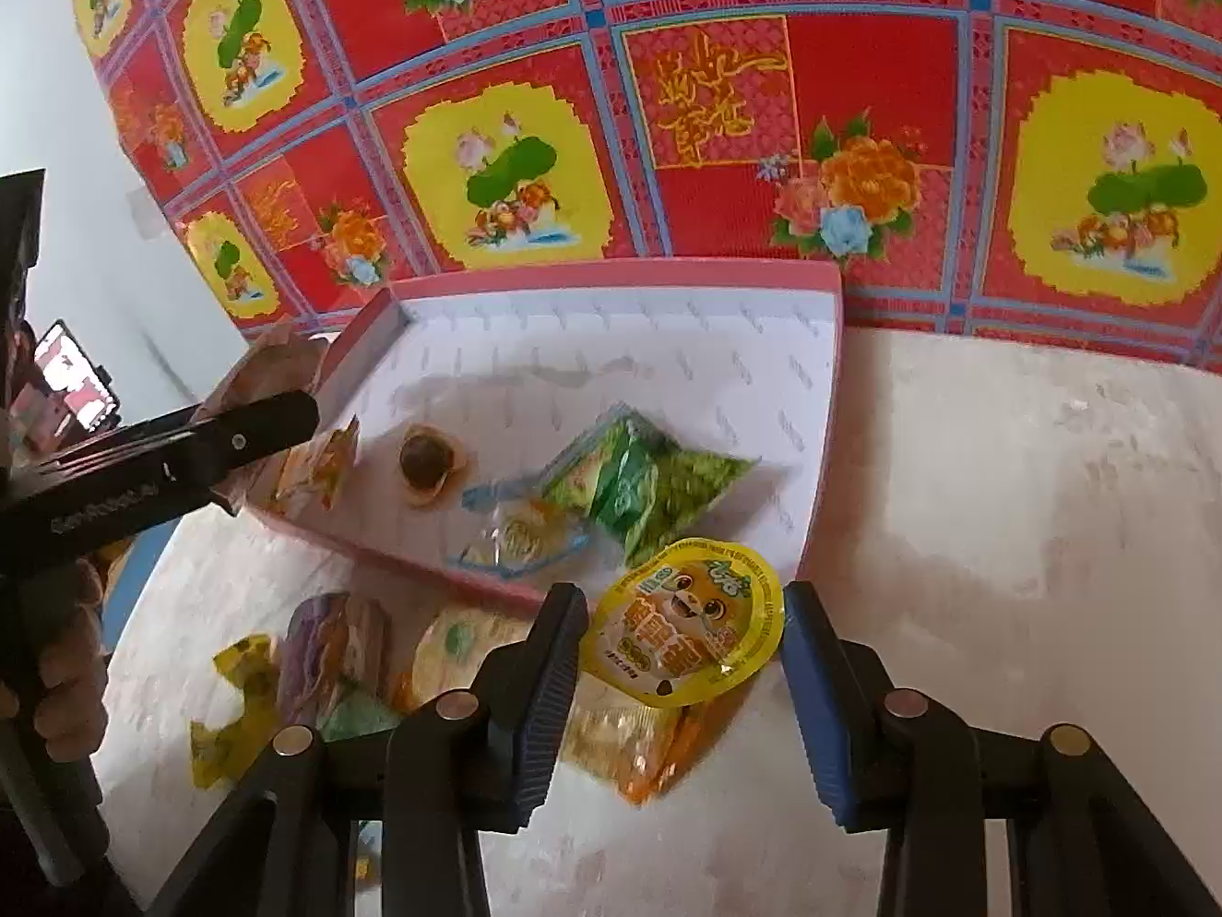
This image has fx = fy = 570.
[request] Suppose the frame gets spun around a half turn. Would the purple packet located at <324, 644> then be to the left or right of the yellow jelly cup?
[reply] right
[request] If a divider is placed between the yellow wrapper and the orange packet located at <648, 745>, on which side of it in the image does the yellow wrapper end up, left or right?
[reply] left
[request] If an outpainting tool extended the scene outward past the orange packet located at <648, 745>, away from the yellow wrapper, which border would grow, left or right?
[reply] right
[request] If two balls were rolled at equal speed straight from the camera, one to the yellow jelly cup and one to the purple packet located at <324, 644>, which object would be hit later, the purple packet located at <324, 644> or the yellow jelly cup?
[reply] the purple packet
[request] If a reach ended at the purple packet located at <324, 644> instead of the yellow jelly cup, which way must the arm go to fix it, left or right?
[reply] right
